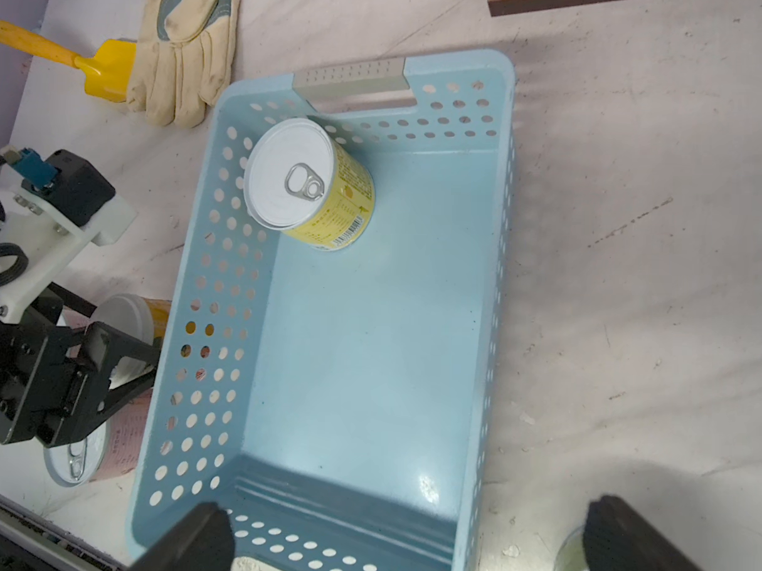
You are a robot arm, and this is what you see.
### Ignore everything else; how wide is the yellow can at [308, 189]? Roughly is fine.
To grasp the yellow can at [308, 189], the gripper must open about 66 mm.

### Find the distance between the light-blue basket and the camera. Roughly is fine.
Along the camera's viewing axis, the light-blue basket is 317 mm out.

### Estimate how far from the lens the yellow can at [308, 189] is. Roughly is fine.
Relative to the camera, the yellow can at [308, 189] sits at a depth of 283 mm.

